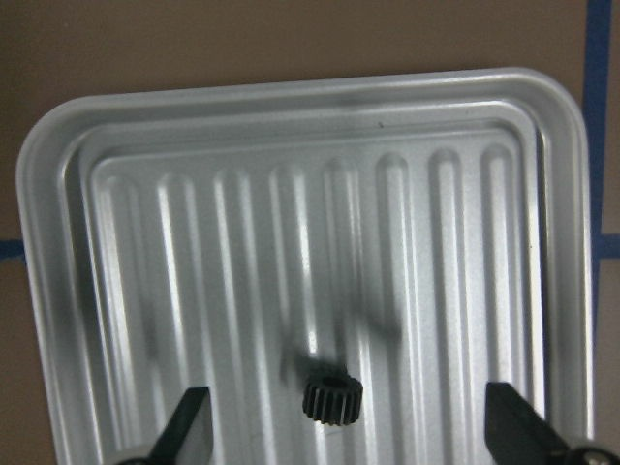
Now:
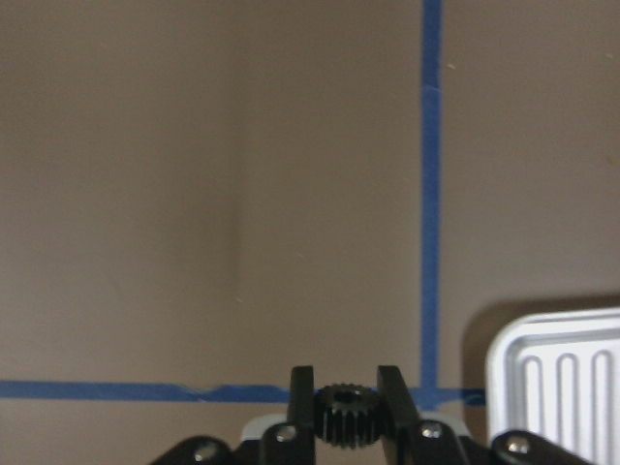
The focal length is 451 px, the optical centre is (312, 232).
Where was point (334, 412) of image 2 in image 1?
on the gripper
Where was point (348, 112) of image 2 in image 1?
out of view
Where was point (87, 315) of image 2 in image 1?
out of view
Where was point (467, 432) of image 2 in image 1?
on the gripper
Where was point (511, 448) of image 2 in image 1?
on the gripper
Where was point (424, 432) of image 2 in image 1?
on the gripper
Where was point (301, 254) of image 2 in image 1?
out of view
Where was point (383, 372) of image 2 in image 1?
on the gripper
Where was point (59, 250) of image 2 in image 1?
out of view
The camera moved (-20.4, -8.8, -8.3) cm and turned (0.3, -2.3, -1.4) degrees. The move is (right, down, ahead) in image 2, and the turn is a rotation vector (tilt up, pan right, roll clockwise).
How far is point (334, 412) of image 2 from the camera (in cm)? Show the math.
Same point in image 1: it moves with the camera, so can't triangulate
Estimated depth ≈ 12.5 cm
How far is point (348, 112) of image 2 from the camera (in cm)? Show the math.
Same point in image 1: out of view, so can't triangulate
Estimated depth ≈ 23.6 cm
